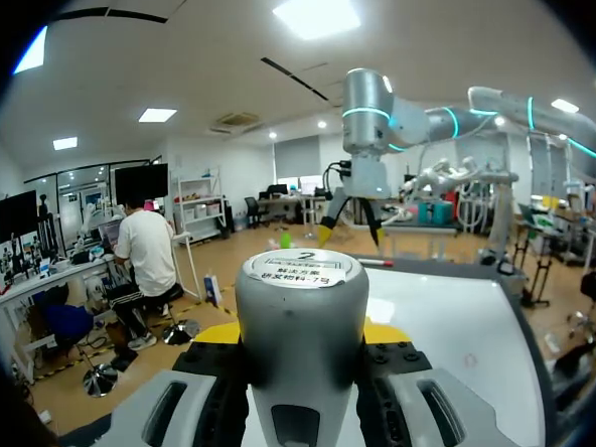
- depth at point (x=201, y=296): 205 cm
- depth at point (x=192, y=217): 434 cm
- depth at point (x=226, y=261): 326 cm
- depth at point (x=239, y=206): 559 cm
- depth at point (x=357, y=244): 371 cm
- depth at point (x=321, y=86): 277 cm
